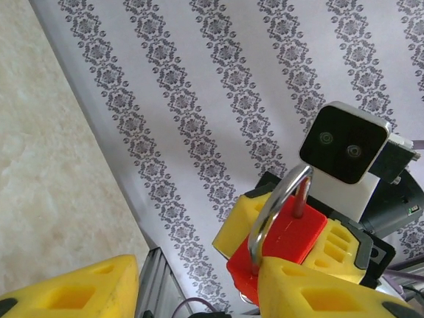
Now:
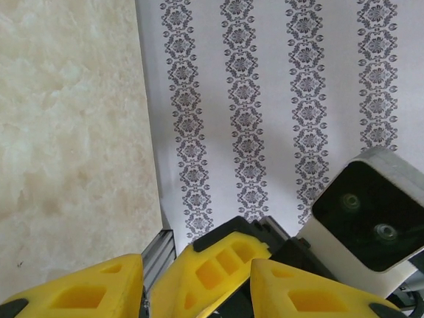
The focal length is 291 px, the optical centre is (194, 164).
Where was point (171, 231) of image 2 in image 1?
[159, 248]
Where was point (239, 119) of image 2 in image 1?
[186, 127]
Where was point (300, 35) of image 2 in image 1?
[215, 36]
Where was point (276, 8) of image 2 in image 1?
[186, 18]
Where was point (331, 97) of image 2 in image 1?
[260, 83]
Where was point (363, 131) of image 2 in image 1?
[296, 104]
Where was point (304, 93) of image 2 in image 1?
[235, 86]
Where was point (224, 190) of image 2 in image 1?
[194, 195]
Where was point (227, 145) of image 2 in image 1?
[183, 154]
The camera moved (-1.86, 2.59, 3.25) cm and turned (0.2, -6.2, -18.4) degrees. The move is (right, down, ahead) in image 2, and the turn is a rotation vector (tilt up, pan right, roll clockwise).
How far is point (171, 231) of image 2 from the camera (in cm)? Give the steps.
In image 1: (159, 248)
Lens distortion: small
Without the rotation = (159, 248) rotated by (-0.2, 6.2, 18.4) degrees = (166, 238)
Parallax in y = 238 − 231 = 7 px, too small to triangulate
Estimated depth ≈ 72.3 cm
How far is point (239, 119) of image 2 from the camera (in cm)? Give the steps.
In image 1: (186, 127)
Lens distortion: small
Without the rotation = (186, 127) rotated by (-0.2, 6.2, 18.4) degrees = (229, 132)
Parallax in y = 132 − 119 = 13 px
Pixels from centre = 132 − 164 = -32 px
Depth = (focal length × move down − pixels from centre × move ahead) / parallax = (291 × 2.59 − (-32) × 3.25) / 13 = (753.69 − (-104)) / 13 = 857.69 / 13 = 66.0 cm
